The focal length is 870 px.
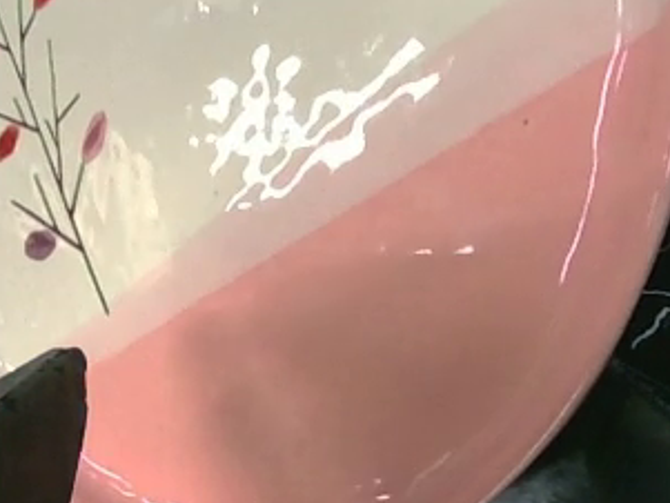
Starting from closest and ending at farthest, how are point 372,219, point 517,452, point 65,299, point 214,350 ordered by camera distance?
1. point 517,452
2. point 372,219
3. point 214,350
4. point 65,299

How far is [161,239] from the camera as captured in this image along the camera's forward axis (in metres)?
0.186

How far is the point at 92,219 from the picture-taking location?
0.198m

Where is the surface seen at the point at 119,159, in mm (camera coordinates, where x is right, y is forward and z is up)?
(-48, 194, 20)

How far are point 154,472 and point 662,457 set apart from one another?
0.111m

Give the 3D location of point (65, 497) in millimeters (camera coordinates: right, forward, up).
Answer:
(-43, 137, -39)

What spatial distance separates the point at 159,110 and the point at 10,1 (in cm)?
5.6

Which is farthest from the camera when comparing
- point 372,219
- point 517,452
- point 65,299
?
point 65,299

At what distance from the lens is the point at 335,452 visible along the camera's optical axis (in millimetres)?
161

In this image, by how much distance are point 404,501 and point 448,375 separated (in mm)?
24

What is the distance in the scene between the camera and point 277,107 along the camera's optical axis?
170 mm

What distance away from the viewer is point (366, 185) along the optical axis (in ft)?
0.516

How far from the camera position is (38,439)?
0.124 m

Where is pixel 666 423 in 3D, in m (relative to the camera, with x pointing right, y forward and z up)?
(0.043, 0.112, -0.022)

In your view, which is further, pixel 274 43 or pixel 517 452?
pixel 274 43

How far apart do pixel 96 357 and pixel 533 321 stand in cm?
10.4

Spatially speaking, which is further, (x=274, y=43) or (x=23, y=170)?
(x=23, y=170)

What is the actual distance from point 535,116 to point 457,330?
1.47 inches

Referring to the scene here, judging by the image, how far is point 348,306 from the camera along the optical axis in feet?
0.525

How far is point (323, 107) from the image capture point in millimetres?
164

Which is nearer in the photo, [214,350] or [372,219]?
[372,219]

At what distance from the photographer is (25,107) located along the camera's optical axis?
0.209 meters

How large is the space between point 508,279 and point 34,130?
12.5 centimetres
